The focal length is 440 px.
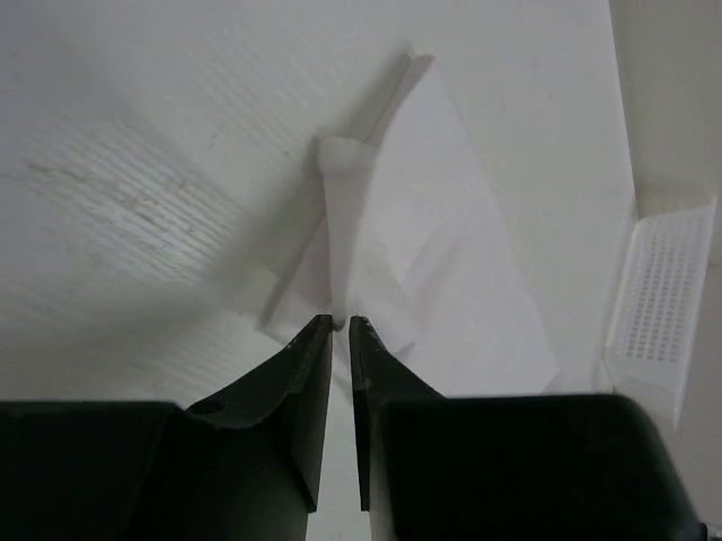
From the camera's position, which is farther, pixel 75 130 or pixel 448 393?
pixel 448 393

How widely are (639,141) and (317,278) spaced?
2.257 feet

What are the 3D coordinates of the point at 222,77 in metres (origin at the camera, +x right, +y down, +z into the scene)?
(-0.045, -0.069, 0.150)

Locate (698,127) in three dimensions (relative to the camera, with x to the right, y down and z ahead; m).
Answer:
(0.480, -0.207, 0.604)

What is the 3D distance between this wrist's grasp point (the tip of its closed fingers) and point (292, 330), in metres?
0.042

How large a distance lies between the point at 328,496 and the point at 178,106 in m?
0.191

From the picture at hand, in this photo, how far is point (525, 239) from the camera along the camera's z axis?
1.234ft

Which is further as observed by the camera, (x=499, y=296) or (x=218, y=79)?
(x=499, y=296)

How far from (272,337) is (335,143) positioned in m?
0.088

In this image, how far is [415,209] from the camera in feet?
0.762

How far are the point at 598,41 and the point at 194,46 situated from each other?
0.486 metres

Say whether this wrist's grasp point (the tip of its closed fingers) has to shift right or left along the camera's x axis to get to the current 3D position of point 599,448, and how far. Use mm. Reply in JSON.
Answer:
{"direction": "right", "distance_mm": 22}

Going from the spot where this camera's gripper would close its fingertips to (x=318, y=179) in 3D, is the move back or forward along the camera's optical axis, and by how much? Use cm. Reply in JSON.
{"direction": "forward", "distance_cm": 4.0}

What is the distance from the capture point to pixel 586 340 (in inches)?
23.37

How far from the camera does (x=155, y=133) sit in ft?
0.446

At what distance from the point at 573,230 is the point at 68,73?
485mm

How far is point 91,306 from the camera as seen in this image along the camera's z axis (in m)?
0.128

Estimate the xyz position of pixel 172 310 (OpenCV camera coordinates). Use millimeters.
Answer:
(-61, 11, 147)

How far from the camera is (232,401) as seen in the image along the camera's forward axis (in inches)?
2.99

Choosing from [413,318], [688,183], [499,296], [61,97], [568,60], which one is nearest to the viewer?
[61,97]

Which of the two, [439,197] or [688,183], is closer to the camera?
[439,197]

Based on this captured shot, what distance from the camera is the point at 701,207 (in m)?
0.700

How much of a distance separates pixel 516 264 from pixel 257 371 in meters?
0.308

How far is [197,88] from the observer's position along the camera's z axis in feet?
0.474

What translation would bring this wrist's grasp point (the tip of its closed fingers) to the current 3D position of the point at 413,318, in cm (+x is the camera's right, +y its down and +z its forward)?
(3.8, 0.6, 8.9)

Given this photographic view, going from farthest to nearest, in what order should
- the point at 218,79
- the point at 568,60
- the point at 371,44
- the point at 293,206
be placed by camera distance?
the point at 568,60 → the point at 371,44 → the point at 293,206 → the point at 218,79

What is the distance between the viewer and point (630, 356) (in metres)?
0.663
